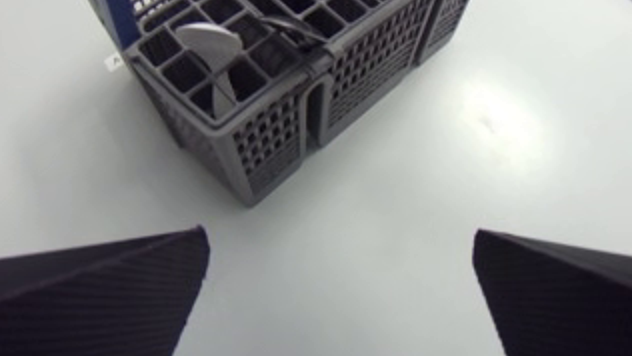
Hey, which is nearer the camera, the spot at (185, 339) or the spot at (225, 155)?
spot at (225, 155)
Where along the depth axis is the spot at (379, 219), counting from the camera in centimeters? Leave out the unit.
28.9
How much more remote from the camera is the spot at (369, 163) than the spot at (149, 265) in centimeters? Leave out the unit.
21.9
